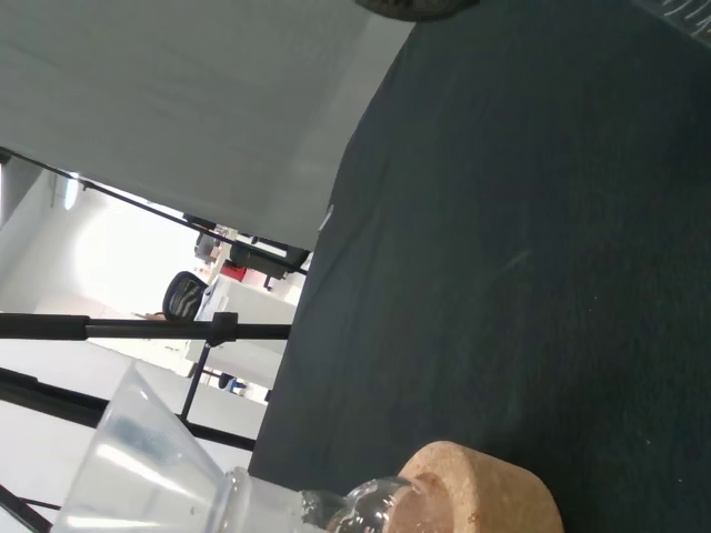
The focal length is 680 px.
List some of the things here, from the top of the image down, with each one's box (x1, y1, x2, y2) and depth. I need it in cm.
- black office chair: [162, 271, 208, 321]; 359.9 cm
- white desk: [187, 274, 297, 389]; 282.6 cm
- black tripod stand: [0, 313, 291, 533]; 85.8 cm
- clear plastic funnel: [52, 368, 233, 533]; 17.0 cm
- clear plastic container: [52, 368, 451, 533]; 17.0 cm

